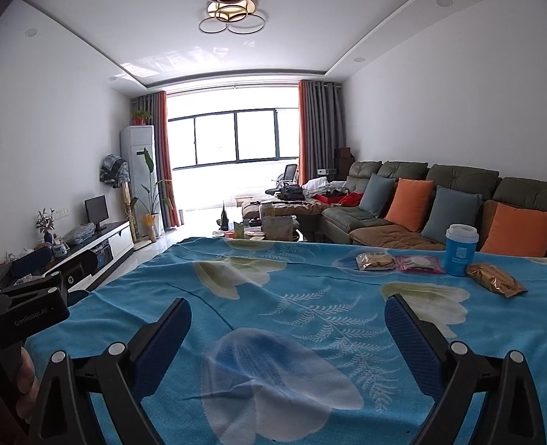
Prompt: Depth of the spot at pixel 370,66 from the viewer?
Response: The camera is 2.622 m from the spot at pixel 370,66.

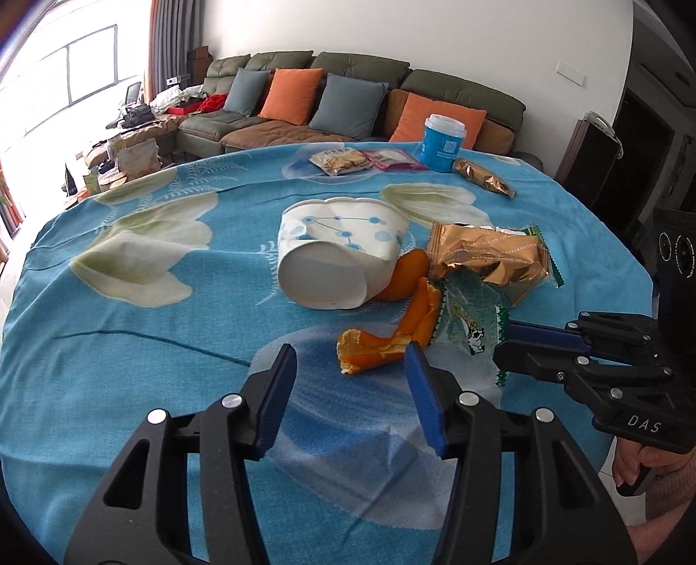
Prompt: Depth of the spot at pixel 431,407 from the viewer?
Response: The camera is 0.077 m from the spot at pixel 431,407.

